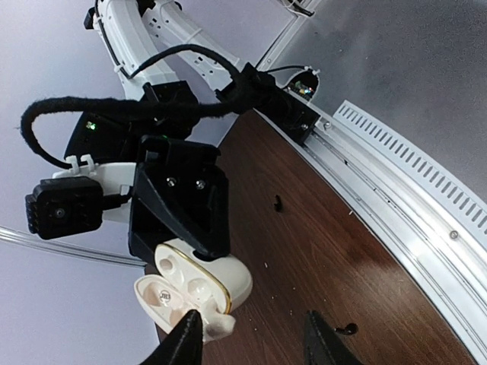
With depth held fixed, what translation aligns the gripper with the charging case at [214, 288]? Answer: left 1.7 centimetres and up 0.2 centimetres
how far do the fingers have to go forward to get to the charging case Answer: 1.7 centimetres
